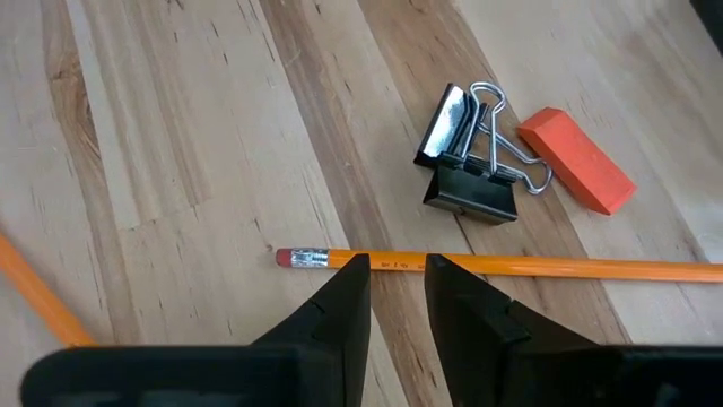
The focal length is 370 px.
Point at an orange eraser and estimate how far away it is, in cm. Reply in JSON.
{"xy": [601, 187], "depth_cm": 14.6}
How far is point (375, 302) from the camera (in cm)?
14.5
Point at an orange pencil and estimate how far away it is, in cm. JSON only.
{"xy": [61, 321], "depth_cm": 13.9}
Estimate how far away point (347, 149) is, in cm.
16.1
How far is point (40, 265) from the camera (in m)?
0.151
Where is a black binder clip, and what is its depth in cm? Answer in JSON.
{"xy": [472, 180], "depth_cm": 14.2}
